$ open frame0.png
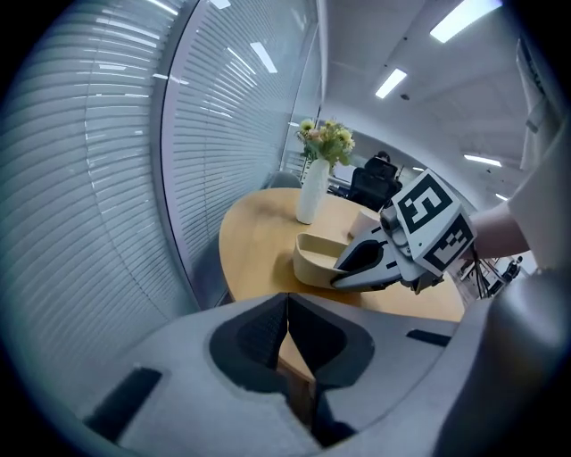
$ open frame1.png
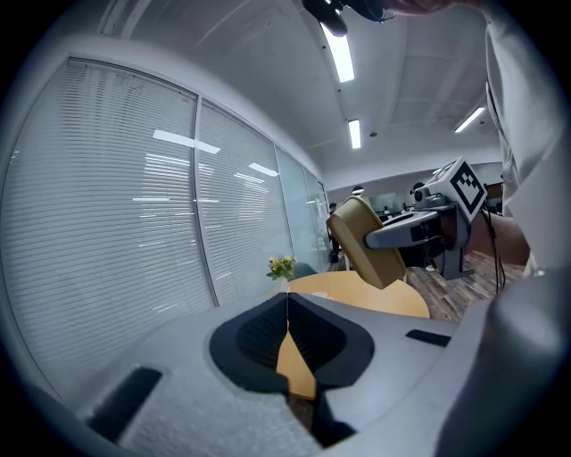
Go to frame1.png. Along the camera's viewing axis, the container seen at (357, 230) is 182 mm out.
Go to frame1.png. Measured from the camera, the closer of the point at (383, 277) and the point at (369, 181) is the point at (383, 277).
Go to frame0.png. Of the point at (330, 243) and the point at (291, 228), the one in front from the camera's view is the point at (330, 243).
